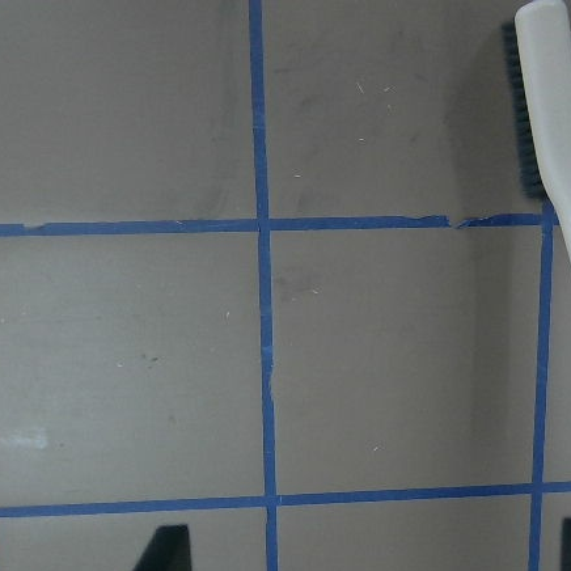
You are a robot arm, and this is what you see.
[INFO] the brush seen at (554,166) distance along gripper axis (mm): 305
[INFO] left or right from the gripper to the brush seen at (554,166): right
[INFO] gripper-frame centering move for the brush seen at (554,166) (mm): 154 right, 137 up
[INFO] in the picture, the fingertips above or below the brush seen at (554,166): below
